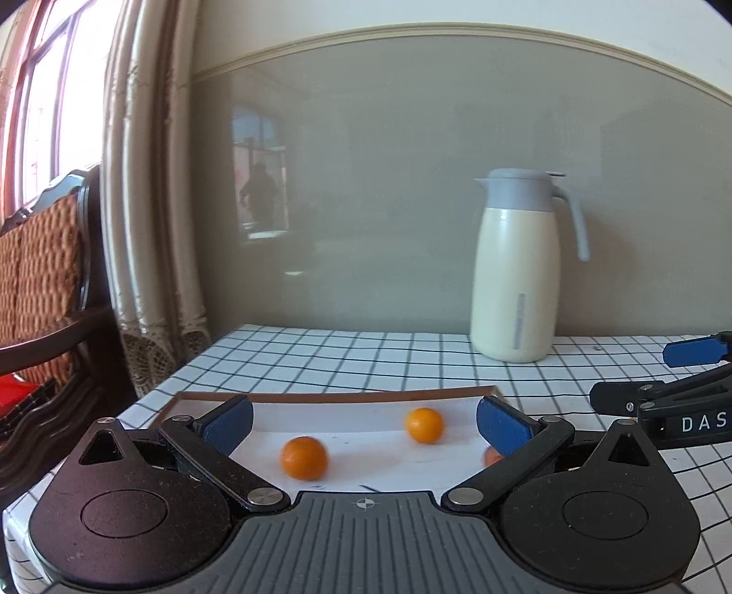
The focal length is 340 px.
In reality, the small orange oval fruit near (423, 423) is 0.04 m wide.
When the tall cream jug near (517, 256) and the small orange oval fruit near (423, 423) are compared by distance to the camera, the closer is the small orange oval fruit.
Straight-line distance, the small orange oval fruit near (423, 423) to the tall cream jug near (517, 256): 0.26 m.
